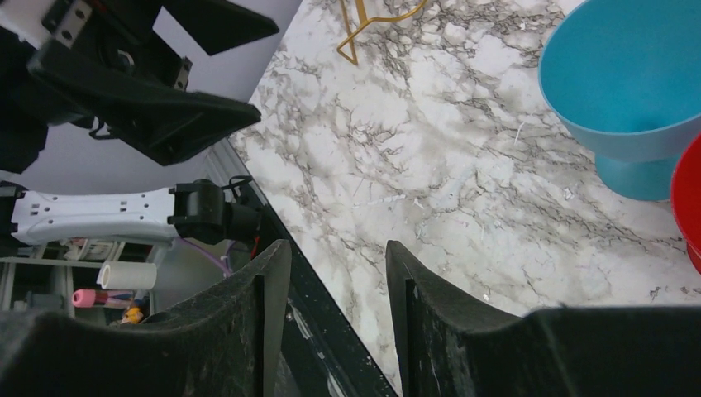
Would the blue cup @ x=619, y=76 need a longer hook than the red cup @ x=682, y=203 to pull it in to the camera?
yes
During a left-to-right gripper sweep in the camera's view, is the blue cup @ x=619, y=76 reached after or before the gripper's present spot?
after
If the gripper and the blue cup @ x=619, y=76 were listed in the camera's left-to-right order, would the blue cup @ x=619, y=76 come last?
yes
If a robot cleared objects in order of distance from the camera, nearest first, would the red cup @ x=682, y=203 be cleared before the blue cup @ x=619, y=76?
yes
